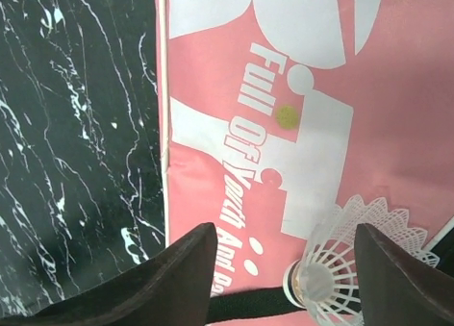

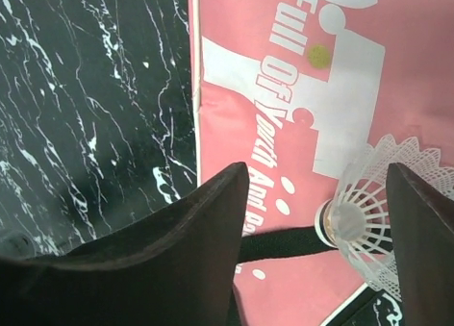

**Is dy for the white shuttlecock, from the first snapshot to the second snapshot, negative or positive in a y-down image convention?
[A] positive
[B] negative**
B

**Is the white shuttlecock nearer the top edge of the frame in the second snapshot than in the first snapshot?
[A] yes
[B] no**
A

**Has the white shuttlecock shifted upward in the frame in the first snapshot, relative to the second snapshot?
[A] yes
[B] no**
B

